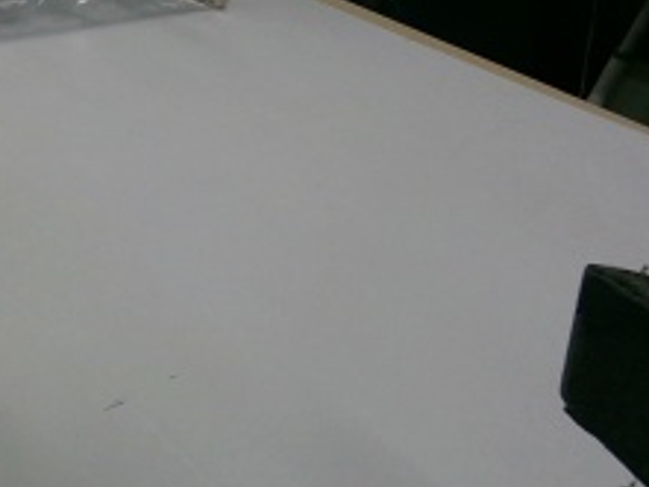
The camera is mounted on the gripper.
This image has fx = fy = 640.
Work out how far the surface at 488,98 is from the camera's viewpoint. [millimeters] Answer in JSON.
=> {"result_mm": 428}
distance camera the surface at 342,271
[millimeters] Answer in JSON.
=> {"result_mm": 242}
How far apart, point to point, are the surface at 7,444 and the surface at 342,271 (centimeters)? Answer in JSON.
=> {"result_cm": 13.3}
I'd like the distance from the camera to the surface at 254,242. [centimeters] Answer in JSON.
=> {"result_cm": 24.1}
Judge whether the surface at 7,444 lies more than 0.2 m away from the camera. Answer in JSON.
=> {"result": false}
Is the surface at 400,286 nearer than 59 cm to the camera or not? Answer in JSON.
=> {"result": true}
